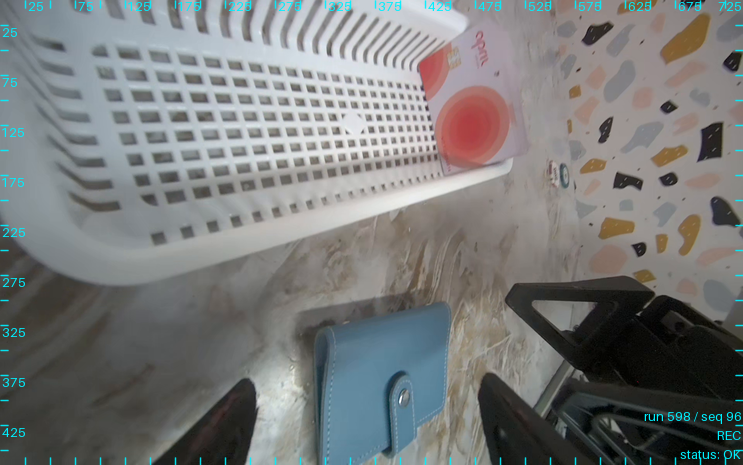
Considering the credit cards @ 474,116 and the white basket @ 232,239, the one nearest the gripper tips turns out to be the white basket.
